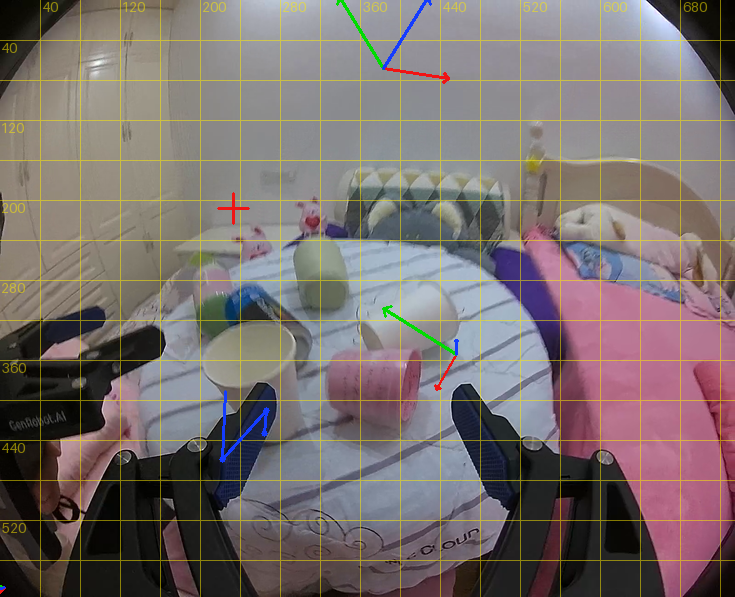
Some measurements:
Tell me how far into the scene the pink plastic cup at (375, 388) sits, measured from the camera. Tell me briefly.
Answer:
Its depth is about 20.9 cm.
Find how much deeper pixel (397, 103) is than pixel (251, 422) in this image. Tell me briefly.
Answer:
90.6 cm.
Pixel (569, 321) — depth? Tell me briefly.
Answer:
Roughly 58.2 cm from the viewpoint.
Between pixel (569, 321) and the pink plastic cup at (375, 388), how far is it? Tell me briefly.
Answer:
They're about 63.9 cm apart.
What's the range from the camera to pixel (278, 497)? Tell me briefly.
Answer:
17.7 cm or so.
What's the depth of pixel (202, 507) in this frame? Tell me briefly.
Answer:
4.9 cm.
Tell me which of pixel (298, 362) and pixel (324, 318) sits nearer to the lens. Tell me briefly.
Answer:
The closer one is pixel (298, 362).
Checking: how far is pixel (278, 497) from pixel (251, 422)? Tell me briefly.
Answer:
About 13.7 cm, straight-line.
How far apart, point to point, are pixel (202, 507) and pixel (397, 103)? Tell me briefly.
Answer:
Just about 138.0 cm.
